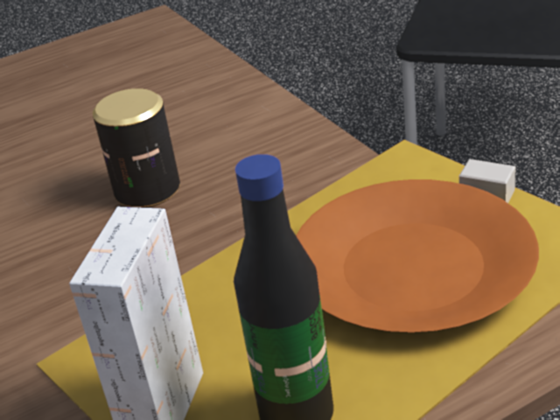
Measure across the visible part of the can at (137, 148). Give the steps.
Physical span ~ 7.2 cm
Endpoints: (103, 157), (170, 140)
Span in pixels = sqrt((170 - 103)**2 + (157 - 140)**2) = 69 px
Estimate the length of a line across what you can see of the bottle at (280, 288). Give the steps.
Physical span ~ 5.8 cm
Endpoints: (236, 294), (317, 284)
Span in pixels = sqrt((317 - 236)**2 + (294 - 284)**2) = 82 px
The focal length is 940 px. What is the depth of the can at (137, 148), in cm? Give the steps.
Depth = focal length * physical span / span in pixels = 940 * 7.2 / 69 = 98.1 cm
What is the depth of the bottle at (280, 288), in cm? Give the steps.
Depth = focal length * physical span / span in pixels = 940 * 5.8 / 82 = 66.5 cm
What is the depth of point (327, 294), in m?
0.834
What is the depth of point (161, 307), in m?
0.696
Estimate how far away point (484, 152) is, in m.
2.634
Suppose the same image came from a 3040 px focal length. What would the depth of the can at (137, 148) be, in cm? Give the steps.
Depth = focal length * physical span / span in pixels = 3040 * 7.2 / 69 = 317.2 cm
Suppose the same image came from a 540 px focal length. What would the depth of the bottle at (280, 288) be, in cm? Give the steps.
Depth = focal length * physical span / span in pixels = 540 * 5.8 / 82 = 38.2 cm
